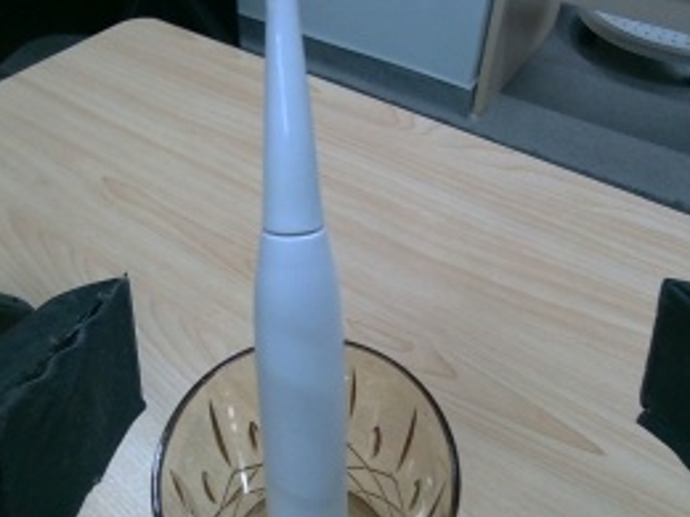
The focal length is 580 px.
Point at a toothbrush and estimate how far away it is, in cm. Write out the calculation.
Position in the image: (295, 345)
Endpoints: (259, 266), (334, 263)
Apparent size = sqrt((334 - 259)^2 + (266 - 263)^2) = 75 px
True size: about 1.9 cm
Distance from the camera = focal length * true size / apparent size = 580 * 1.9 / 75 = 14.7 cm
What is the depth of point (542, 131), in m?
1.420
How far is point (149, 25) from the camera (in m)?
0.523
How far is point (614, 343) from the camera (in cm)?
29.5
